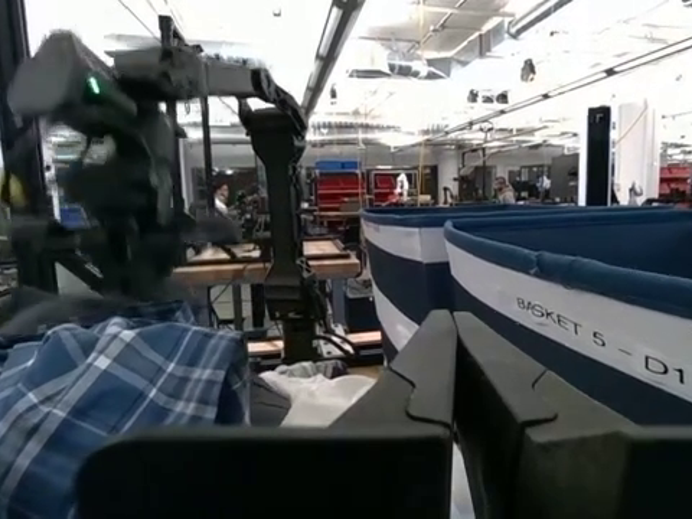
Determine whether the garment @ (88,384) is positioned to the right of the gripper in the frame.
No.

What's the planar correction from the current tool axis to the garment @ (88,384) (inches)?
Left 6.9 in and down 3.6 in.

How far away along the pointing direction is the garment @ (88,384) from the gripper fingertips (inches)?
4.2 in.

